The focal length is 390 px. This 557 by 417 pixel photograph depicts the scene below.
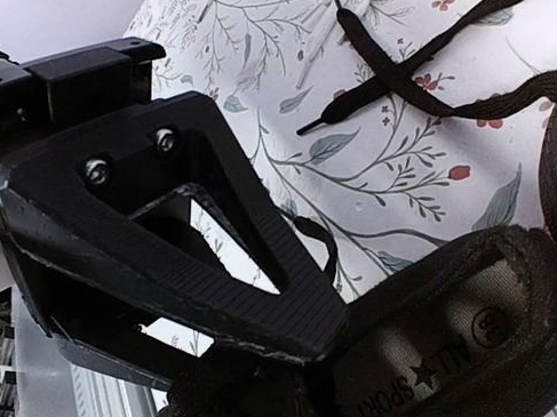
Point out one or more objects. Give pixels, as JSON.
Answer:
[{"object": "loose lace", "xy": [412, 87]}]

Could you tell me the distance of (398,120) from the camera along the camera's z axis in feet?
0.565

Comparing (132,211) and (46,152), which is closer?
(46,152)

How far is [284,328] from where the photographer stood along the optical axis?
0.075 m

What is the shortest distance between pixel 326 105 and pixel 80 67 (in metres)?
0.141

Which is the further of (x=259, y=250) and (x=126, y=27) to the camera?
(x=126, y=27)

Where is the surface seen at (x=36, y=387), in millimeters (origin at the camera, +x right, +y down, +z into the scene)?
(-389, 293, 500)

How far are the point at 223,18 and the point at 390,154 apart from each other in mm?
230

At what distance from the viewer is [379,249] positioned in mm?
164

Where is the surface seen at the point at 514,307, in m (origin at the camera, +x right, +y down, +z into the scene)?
(0.072, 0.029, 0.101)

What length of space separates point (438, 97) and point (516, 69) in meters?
0.038

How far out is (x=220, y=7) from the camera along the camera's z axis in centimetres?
33.0

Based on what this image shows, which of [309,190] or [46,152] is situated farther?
[309,190]

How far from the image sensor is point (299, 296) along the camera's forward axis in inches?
3.22

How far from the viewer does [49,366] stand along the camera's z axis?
1.489ft

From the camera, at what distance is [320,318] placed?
0.262 ft

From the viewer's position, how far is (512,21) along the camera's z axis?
13.8 centimetres

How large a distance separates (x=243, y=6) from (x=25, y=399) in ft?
2.345
